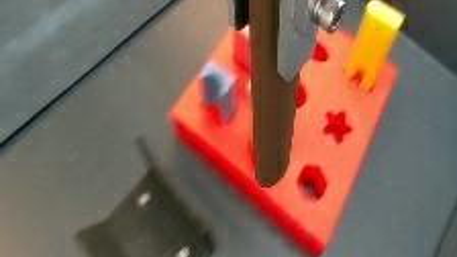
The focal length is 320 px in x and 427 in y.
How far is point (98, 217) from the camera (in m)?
0.407
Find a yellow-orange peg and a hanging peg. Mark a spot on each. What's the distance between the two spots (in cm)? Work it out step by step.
Yellow-orange peg: at (376, 41), depth ≈ 38.6 cm
Hanging peg: at (272, 60), depth ≈ 15.5 cm
Offset across the image ≈ 14.4 cm
Depth offset = 38.6 − 15.5 = 23.1 cm
Straight-line distance = √(offset across the image² + depth offset²) = √(14.4² + 23.1²) = 27.2 cm
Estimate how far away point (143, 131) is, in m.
0.458
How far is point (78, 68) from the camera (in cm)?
48.3
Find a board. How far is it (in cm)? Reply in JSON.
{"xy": [309, 182], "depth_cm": 42.0}
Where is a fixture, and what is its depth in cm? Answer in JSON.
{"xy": [143, 231], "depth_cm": 39.5}
